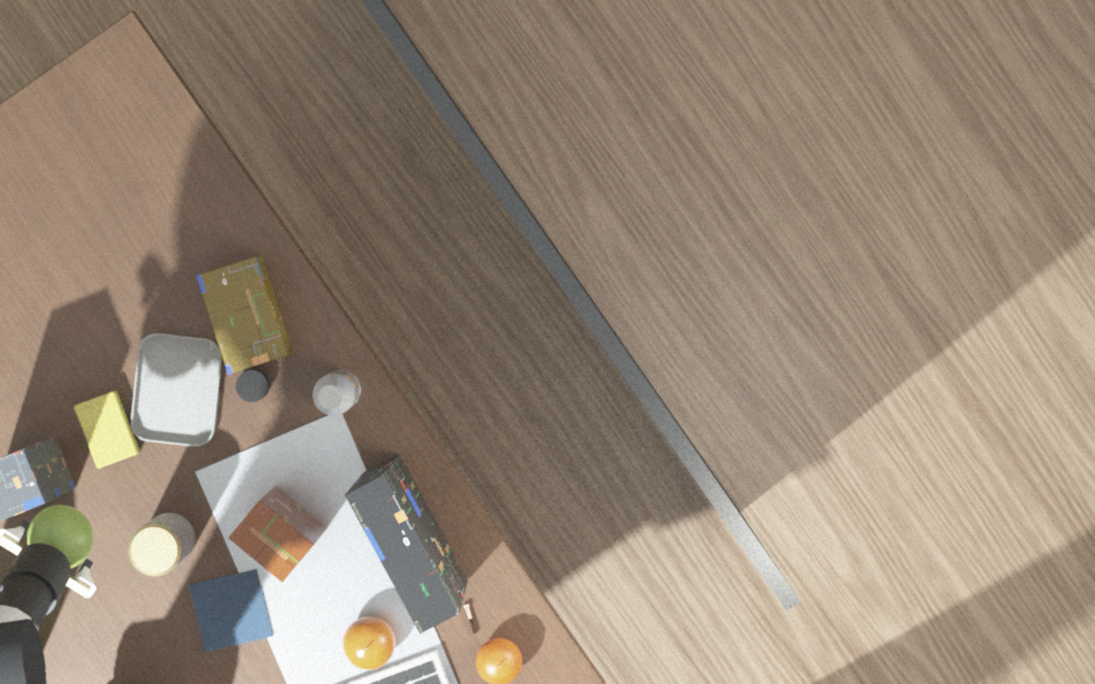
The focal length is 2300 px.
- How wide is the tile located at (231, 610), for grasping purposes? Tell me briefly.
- Maybe 9 cm.
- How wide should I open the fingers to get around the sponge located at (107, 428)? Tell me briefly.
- The sponge located at (107, 428): about 6 cm.
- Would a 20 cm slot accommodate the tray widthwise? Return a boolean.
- true
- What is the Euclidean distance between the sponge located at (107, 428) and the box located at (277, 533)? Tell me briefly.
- Straight line: 30 cm.
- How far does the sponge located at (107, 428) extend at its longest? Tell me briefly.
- Best guess, 9 cm.
